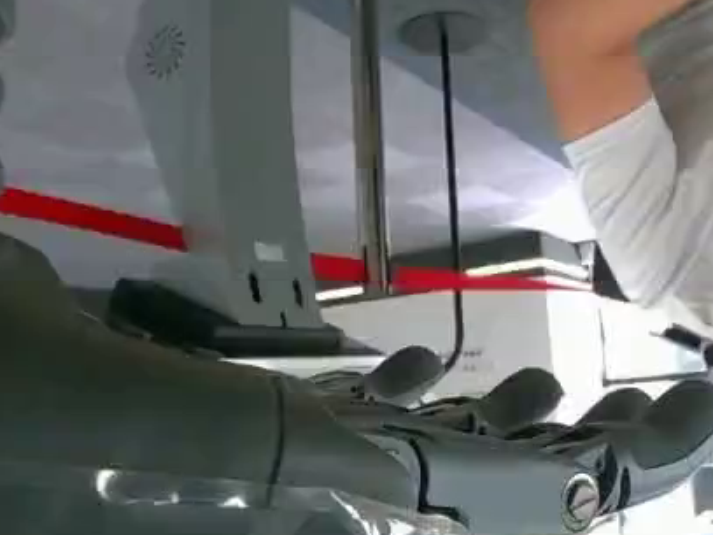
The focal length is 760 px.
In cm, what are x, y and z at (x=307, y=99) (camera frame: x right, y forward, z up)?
(-17.6, 293.3, 63.9)

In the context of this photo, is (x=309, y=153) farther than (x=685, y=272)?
Yes

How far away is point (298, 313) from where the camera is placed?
4.242 ft

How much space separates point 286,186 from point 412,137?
2.06 meters

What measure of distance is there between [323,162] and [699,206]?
3.01 metres

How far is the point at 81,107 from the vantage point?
3.03 meters

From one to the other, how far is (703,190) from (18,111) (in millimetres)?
2858

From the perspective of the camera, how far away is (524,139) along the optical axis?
11.345 feet

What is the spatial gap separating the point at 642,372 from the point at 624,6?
5521mm

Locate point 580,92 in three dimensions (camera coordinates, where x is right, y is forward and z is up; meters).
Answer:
(0.200, 0.651, 0.157)

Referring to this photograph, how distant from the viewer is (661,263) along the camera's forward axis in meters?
0.72

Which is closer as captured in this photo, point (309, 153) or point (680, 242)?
point (680, 242)

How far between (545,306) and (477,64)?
320.0 centimetres

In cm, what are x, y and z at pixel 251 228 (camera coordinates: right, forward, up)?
(-16.2, 127.3, 6.3)

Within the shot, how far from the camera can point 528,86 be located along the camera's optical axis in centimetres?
285.1

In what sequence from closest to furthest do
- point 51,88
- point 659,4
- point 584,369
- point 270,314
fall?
point 659,4 → point 270,314 → point 51,88 → point 584,369

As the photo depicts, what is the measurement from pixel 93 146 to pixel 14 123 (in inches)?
12.88

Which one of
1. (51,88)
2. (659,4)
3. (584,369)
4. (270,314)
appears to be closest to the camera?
(659,4)

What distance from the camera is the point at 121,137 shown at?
3.33 meters

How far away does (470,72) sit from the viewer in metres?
2.72

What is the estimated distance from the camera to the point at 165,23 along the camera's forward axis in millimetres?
1363

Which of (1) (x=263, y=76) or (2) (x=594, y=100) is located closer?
(2) (x=594, y=100)

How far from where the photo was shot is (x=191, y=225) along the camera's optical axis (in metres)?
1.26
